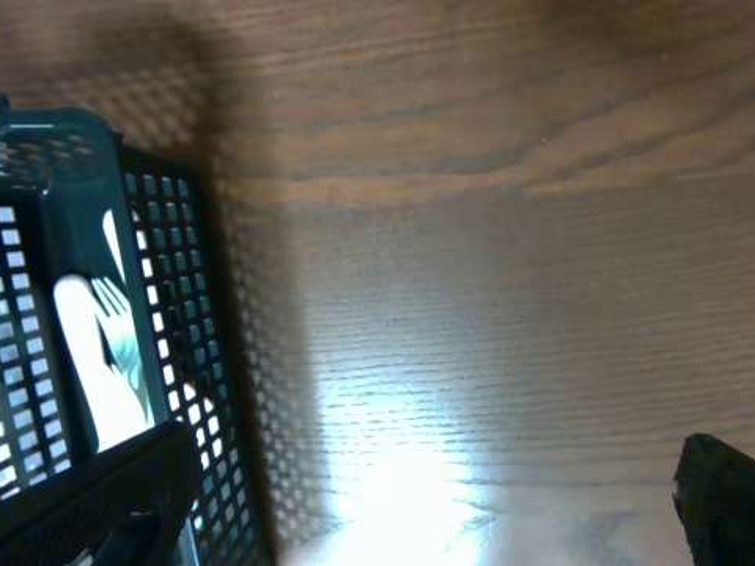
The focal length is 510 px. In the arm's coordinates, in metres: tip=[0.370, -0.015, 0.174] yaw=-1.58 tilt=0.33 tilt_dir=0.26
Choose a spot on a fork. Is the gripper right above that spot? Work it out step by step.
Fork: at (115, 316)
Where the gripper would land: (467, 309)
Gap right in the image ≈ -0.200 m
Gap up in the image ≈ -0.008 m
Image right, in the arm's axes = (cos(yaw), sin(yaw)) = (cos(-1.58), sin(-1.58)) = (-0.009, -1.000)
Image up, in the arm's axes = (-sin(yaw), cos(yaw)) = (1.000, -0.009)
Move = gap right × image right + gap up × image up = -0.200 × (-0.009, -1.000) + (-0.008) × (1.000, -0.009) = (-0.006, 0.200) m
Target = tip + move = (0.370, -0.015) + (-0.006, 0.200) = (0.364, 0.185) m
Length of the move = √((-0.006)² + 0.200²) = 0.200 m
Lined up (within 0.02 m)? 0.200 ≥ 0.02, so no
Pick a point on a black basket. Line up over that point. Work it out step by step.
Black basket: at (38, 170)
Where the gripper would land: (467, 309)
Gap right in the image ≈ -0.219 m
Gap up in the image ≈ 0.072 m
Image right, in the arm's axes = (cos(yaw), sin(yaw)) = (cos(-1.58), sin(-1.58)) = (-0.009, -1.000)
Image up, in the arm's axes = (-sin(yaw), cos(yaw)) = (1.000, -0.009)
Move = gap right × image right + gap up × image up = -0.219 × (-0.009, -1.000) + 0.072 × (1.000, -0.009) = (0.074, 0.218) m
Target = tip + move = (0.370, -0.015) + (0.074, 0.218) = (0.444, 0.203) m
Length of the move = √(0.074² + 0.218²) = 0.230 m
Lined up already (within 0.02 m)? 0.230 ≥ 0.02, so no
